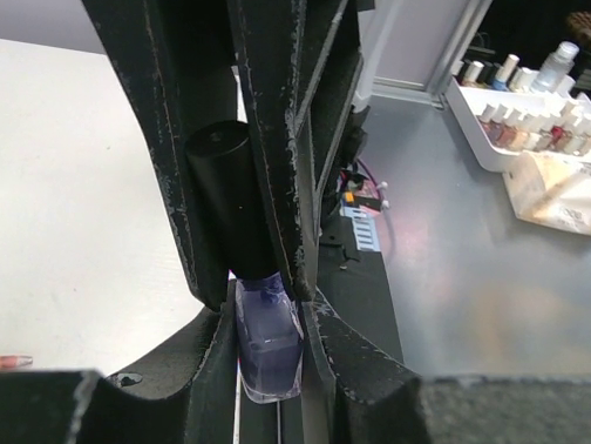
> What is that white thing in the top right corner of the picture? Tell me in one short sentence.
It is a white tray filled with small bottles that look like nail polish.
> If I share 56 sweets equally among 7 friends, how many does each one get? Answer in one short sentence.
Each friend gets 8 sweets.
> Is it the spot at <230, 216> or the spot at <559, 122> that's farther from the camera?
The spot at <559, 122>
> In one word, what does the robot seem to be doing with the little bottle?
Gripping
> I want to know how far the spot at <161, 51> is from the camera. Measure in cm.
Approx. 9.2 cm
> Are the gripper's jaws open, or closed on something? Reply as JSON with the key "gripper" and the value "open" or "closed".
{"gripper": "closed"}
